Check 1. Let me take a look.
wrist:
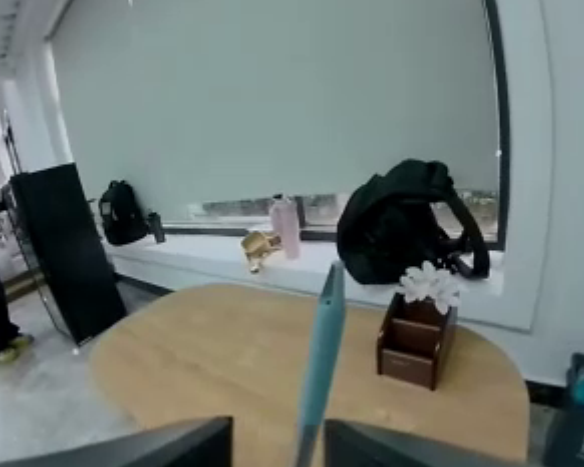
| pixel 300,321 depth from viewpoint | 26 in |
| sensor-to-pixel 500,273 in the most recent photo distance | 32 in |
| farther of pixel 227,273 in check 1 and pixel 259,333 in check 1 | pixel 227,273 in check 1 |
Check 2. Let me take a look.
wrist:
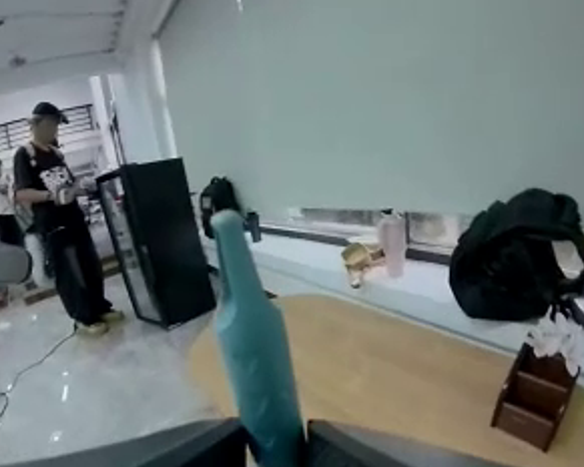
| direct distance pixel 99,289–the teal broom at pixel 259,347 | 91 in |
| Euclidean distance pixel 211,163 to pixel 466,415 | 99 in |
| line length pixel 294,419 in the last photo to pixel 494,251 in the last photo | 32 in |
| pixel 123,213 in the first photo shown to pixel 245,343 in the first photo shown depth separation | 59 in |
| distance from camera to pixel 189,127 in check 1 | 61 in |
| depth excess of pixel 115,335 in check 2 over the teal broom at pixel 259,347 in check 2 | 68 in |
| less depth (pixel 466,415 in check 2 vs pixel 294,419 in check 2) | pixel 294,419 in check 2 |
